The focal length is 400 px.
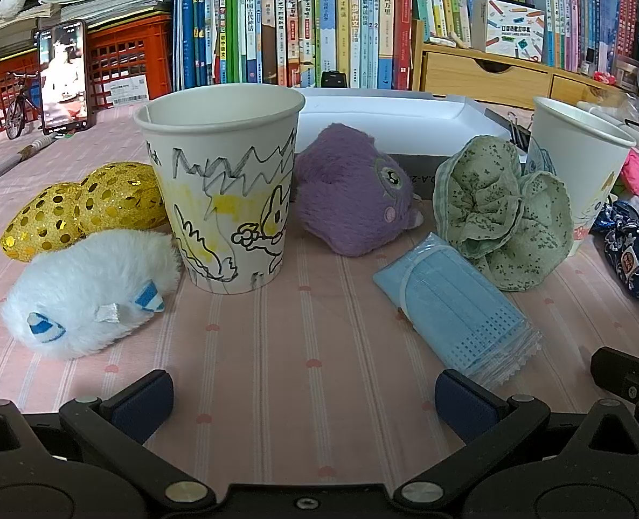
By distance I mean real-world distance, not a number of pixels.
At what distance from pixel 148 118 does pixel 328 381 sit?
138mm

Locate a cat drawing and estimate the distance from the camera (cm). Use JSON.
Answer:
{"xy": [586, 207], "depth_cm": 20.3}

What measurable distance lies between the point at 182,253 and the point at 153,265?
2.7 centimetres

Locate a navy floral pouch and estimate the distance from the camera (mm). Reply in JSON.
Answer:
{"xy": [638, 257], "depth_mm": 197}

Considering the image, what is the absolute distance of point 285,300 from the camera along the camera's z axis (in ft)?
0.61

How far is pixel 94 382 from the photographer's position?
140 mm

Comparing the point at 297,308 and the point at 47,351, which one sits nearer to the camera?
the point at 47,351

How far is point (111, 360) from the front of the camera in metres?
0.15

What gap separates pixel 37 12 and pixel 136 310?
0.52 meters

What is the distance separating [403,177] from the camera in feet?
0.74

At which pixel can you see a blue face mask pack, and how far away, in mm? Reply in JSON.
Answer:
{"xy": [460, 305], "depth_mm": 160}

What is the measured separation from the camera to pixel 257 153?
0.489ft

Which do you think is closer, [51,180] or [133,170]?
[133,170]

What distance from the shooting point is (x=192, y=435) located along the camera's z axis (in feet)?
0.42

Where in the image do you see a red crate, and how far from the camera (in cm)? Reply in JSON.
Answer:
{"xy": [121, 68], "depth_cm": 47.6}

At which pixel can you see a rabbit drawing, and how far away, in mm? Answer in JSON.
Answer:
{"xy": [273, 219], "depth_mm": 178}

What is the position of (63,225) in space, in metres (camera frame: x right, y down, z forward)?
(-0.133, -0.019, 0.179)

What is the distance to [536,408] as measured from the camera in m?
0.08

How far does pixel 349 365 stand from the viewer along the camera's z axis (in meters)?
0.16

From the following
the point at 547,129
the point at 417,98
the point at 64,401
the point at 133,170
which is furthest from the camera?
the point at 417,98

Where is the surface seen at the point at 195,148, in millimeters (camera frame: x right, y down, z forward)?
(-45, -41, 140)

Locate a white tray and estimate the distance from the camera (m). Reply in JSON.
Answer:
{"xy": [390, 111], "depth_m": 0.439}

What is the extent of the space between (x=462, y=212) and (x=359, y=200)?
55 mm
